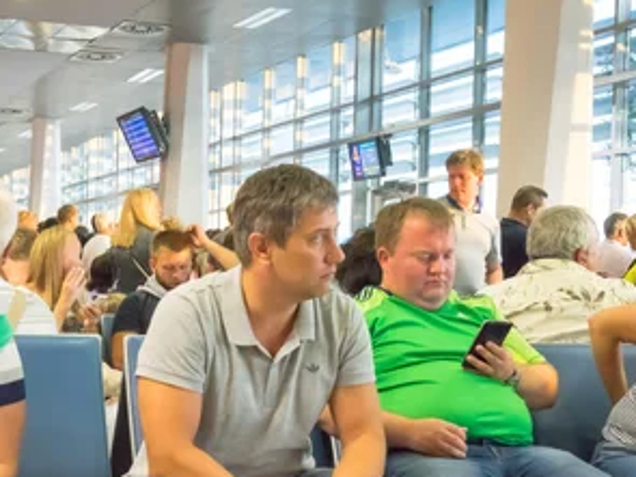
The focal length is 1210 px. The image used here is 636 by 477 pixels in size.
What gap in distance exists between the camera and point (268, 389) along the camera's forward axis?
2.77 meters

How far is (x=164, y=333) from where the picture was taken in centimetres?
267

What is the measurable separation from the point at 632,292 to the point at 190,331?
2343 millimetres

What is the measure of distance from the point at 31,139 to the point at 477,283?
19178 mm

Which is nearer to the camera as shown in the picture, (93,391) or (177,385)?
(177,385)

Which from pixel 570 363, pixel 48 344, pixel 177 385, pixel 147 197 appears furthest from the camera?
pixel 147 197

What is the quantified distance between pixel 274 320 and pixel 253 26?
476 inches

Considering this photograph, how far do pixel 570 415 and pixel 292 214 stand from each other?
1.49 m

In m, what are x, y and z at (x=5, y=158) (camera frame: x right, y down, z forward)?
(-7.01, -1.80, 26.73)

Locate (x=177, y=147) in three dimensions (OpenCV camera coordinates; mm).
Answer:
(-1763, -1139, 15158)

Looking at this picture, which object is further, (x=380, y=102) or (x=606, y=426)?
(x=380, y=102)

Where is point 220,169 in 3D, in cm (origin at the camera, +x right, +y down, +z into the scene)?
(-171, -121, 2129)

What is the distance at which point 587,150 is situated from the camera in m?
9.88

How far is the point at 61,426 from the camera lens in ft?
10.2

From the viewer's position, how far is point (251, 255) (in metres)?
2.78

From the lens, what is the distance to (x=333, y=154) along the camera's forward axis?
18001 mm

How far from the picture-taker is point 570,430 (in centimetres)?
379

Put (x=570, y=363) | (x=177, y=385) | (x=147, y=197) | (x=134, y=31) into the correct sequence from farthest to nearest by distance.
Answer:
1. (x=134, y=31)
2. (x=147, y=197)
3. (x=570, y=363)
4. (x=177, y=385)

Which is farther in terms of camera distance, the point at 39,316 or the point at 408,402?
the point at 39,316

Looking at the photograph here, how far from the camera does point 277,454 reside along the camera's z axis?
110 inches

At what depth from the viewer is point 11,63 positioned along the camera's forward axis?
15.3 meters

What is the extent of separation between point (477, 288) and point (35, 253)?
1.82 m

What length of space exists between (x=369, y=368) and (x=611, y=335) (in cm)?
101
